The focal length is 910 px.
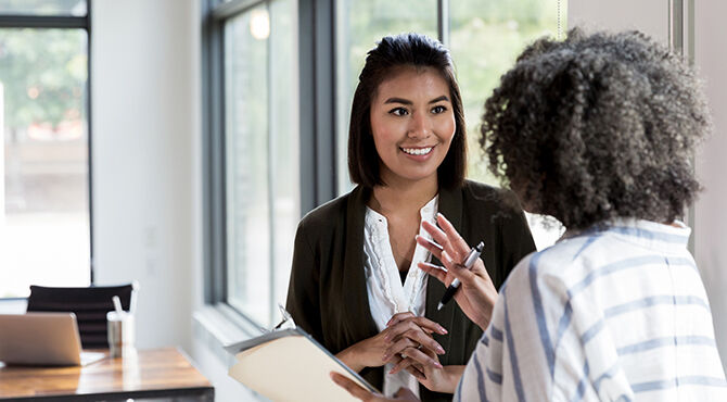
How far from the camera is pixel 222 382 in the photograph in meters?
5.15

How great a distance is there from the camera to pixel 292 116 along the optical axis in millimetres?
4156

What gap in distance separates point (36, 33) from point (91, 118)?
68 cm

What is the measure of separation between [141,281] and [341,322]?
4.30m

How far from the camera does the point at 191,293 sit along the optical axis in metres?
6.04

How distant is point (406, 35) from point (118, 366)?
82.3 inches

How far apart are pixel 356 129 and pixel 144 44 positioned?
4.34 metres

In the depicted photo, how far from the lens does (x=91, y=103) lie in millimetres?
5980

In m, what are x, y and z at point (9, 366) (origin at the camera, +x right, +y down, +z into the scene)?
(-1.36, 0.63, 3.49)

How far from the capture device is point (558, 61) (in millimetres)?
1116

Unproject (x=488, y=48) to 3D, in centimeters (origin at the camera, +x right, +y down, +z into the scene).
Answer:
(37, -45, 267)

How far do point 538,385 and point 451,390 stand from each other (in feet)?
2.66

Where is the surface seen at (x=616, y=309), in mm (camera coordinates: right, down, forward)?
(296, 126, 1064)

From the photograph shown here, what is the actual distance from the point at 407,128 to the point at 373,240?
251 millimetres

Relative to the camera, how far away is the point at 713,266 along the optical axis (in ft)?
5.20

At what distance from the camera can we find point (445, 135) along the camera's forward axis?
6.16ft

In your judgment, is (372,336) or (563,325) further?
(372,336)

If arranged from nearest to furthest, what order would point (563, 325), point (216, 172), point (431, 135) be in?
1. point (563, 325)
2. point (431, 135)
3. point (216, 172)

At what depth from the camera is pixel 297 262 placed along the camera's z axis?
198 centimetres

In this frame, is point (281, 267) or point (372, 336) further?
point (281, 267)

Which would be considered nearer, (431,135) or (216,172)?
(431,135)

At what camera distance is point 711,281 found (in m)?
1.60

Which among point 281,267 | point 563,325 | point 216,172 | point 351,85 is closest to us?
point 563,325
